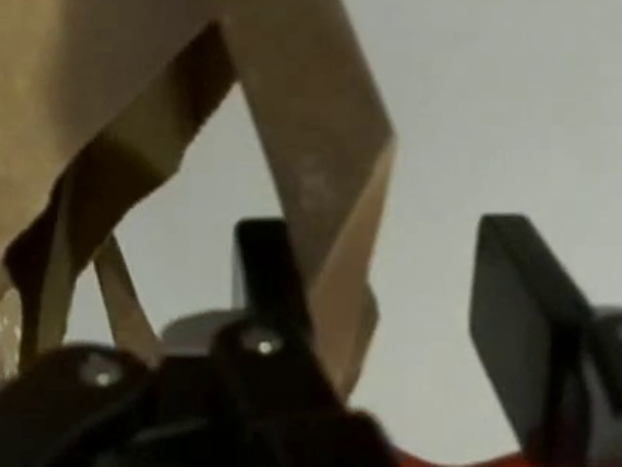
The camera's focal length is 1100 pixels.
1. the depth at the spot at [429, 213] (inches)? Leave out the unit.
23.9
2. What distance separates the spot at [301, 428] from the camera (inches)? Leave out the unit.
4.1
3. Of the spot at [606, 39] and the spot at [250, 303], which is a longer way from the camera?
spot at [606, 39]
